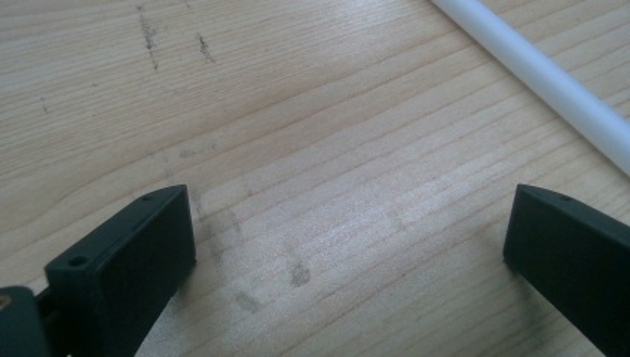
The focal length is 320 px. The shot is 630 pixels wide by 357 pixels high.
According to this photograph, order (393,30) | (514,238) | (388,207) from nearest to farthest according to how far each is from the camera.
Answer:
(514,238) → (388,207) → (393,30)

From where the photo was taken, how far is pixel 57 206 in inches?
4.19

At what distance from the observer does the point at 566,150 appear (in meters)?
0.12

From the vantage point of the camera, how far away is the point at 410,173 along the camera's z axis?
0.11m

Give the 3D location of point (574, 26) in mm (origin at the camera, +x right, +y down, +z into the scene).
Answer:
(115, -68, 142)

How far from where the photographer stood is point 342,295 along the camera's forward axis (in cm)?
9.5

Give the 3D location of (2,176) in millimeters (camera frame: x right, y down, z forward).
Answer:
(-108, -1, 111)

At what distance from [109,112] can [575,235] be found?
15.0cm

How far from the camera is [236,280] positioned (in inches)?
3.83

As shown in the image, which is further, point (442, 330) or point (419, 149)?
point (419, 149)

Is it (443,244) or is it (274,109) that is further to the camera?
(274,109)

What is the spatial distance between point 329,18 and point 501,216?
0.11 m

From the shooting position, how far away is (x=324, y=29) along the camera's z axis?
14.1 cm

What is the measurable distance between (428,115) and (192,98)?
91 mm

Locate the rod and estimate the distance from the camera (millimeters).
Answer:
(549, 79), 128 millimeters

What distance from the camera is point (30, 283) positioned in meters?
0.10

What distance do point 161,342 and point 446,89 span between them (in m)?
0.13

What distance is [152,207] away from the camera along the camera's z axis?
0.07 meters
